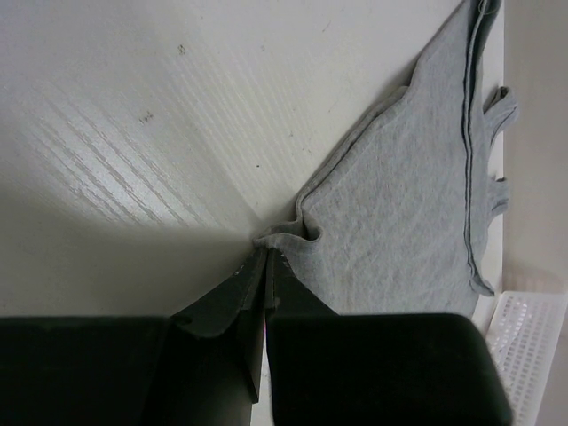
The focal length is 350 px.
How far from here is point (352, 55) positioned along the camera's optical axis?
175 mm

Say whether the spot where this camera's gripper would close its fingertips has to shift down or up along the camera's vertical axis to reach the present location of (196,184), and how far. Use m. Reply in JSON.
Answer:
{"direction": "up", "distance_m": 0.029}

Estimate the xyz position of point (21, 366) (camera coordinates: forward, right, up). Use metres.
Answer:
(0.031, -0.023, -0.013)

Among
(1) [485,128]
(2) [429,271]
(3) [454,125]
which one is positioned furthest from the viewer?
(1) [485,128]

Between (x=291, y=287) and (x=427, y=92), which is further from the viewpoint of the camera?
(x=427, y=92)

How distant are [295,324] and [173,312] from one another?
4.12 inches

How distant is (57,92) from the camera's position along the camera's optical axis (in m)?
0.087

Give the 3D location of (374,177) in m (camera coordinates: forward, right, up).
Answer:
(0.210, 0.059, 0.025)

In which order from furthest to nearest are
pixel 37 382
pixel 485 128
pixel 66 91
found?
1. pixel 485 128
2. pixel 66 91
3. pixel 37 382

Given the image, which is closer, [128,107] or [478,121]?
[128,107]

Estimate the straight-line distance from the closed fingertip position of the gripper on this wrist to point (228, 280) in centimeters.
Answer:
4.7

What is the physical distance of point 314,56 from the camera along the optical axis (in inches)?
6.06

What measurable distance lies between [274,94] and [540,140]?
0.483 metres

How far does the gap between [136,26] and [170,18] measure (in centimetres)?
1.2

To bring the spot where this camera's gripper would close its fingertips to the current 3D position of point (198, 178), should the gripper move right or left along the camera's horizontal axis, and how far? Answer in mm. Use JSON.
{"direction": "left", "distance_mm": 23}

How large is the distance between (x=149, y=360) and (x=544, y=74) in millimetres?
521

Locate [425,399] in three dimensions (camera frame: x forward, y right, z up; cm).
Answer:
(2.9, 1.3, -1.5)

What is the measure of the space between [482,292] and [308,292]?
0.504 m

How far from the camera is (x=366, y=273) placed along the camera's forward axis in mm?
227

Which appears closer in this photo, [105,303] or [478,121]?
[105,303]

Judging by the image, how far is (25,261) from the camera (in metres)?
0.089

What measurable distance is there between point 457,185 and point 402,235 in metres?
0.107

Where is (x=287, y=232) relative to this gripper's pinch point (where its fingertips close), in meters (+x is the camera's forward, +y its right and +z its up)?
(0.011, 0.009, 0.010)

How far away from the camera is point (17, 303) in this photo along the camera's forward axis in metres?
0.090

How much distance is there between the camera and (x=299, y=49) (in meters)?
0.146

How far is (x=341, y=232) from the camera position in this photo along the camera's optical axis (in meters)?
0.194

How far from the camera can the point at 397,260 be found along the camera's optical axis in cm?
26.1
